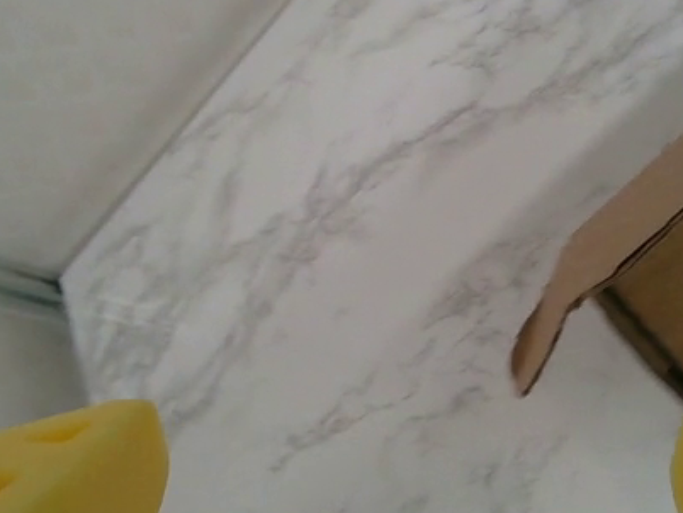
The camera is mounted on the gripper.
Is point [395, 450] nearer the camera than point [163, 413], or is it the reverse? That's point [395, 450].
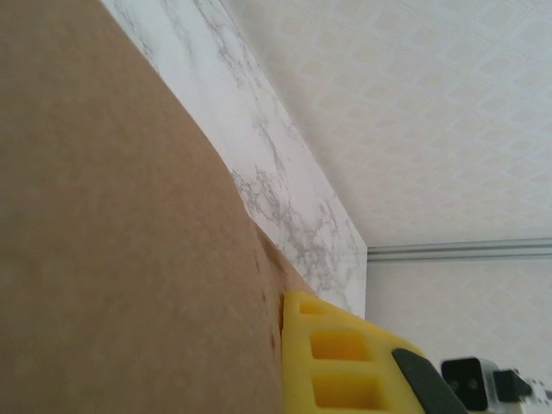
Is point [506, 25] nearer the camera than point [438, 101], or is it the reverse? That's point [506, 25].
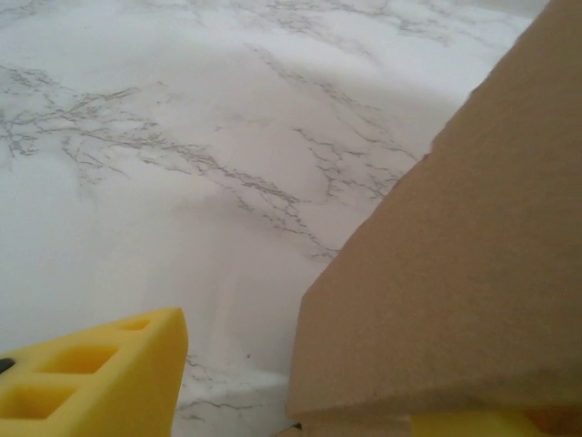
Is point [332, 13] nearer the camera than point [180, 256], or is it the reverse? That's point [180, 256].
